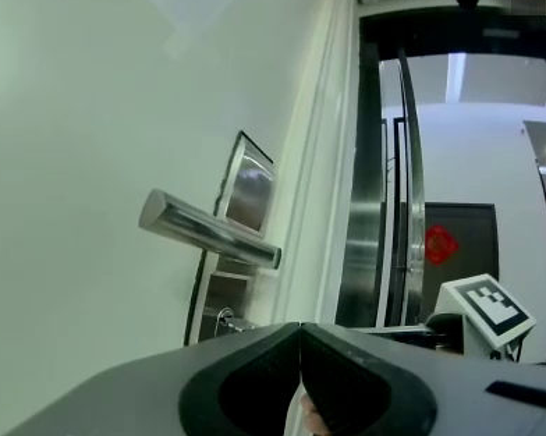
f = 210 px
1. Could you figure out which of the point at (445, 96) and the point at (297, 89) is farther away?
the point at (445, 96)
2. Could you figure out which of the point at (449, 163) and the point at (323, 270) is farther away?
the point at (449, 163)
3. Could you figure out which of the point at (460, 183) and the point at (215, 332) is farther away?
the point at (460, 183)
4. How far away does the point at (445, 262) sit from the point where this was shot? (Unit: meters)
1.52 meters
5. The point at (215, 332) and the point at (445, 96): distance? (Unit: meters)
3.23 meters
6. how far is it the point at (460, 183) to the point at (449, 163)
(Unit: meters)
0.25 meters
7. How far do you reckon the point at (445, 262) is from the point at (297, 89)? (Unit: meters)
2.00 meters
